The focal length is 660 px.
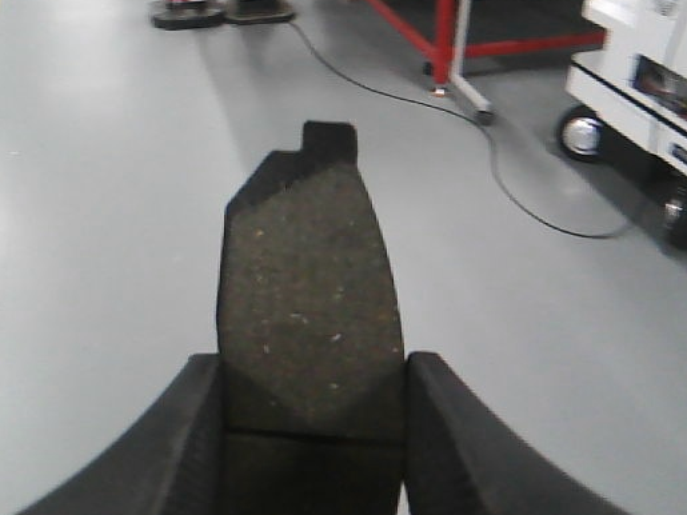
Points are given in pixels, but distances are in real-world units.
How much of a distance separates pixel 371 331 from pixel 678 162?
189.1cm

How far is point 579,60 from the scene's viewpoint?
211.3 centimetres

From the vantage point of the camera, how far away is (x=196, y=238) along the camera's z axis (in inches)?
72.39

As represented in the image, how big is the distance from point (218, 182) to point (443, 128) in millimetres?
863

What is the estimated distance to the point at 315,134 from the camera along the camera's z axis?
0.152m

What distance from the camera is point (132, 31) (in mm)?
3112

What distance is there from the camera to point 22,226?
185.6 centimetres

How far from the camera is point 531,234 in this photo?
190.9cm

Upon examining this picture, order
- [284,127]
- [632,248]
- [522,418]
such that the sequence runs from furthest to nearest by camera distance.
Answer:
[284,127], [632,248], [522,418]

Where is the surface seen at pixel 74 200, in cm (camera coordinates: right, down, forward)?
(-81.8, -17.2, 196.6)

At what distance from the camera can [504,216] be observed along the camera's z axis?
77.88 inches

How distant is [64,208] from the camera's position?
6.343 ft

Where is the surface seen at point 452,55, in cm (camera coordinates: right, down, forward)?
(42.6, -79.2, 258.4)

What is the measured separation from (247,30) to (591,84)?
1.750 m

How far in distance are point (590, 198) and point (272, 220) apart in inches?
81.97

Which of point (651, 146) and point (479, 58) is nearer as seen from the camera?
point (651, 146)

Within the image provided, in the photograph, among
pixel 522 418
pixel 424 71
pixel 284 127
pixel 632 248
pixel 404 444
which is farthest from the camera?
pixel 424 71

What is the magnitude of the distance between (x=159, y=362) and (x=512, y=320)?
2.762ft

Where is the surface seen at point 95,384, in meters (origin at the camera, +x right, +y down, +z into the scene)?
(-0.539, 0.277, 1.422)

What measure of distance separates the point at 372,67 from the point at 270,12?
0.800 m

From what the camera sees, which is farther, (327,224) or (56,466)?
(56,466)

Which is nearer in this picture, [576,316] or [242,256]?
[242,256]

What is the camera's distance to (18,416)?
4.428ft
